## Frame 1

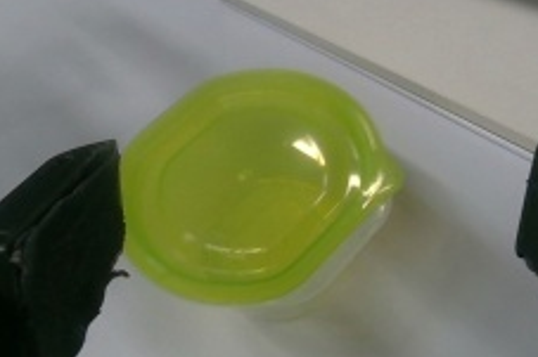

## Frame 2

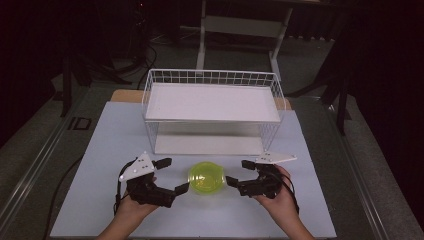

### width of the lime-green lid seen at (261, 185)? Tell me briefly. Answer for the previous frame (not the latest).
About 0.101 m across.

